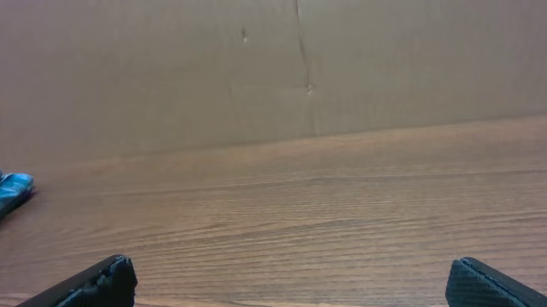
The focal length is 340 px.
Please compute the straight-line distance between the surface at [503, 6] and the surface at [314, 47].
About 29.6 cm.
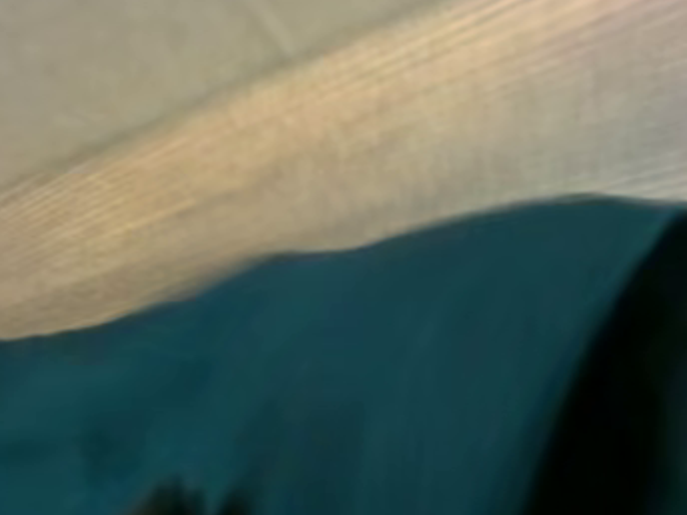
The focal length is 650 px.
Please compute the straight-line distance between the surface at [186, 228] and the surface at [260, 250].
About 5.4 cm.
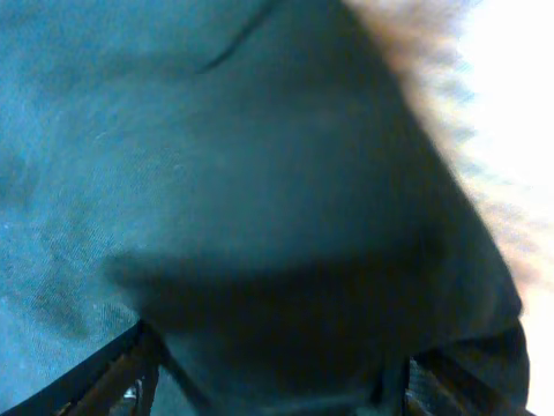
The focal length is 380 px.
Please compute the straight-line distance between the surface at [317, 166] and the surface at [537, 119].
About 5.4 cm.
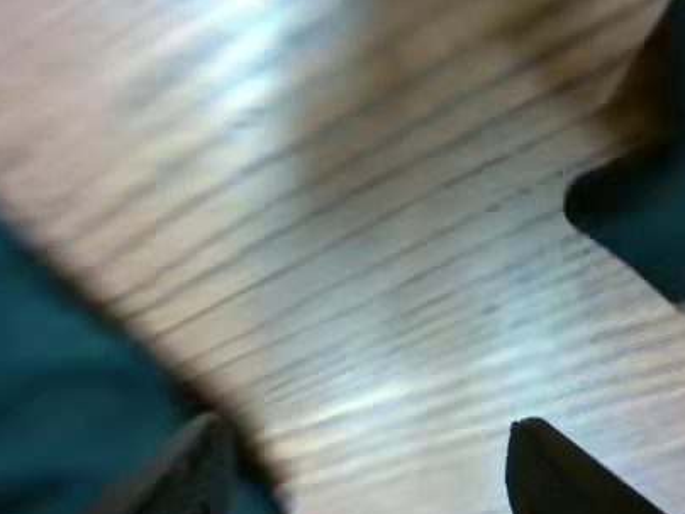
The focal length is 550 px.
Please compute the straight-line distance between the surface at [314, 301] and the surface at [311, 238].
About 2.0 cm.
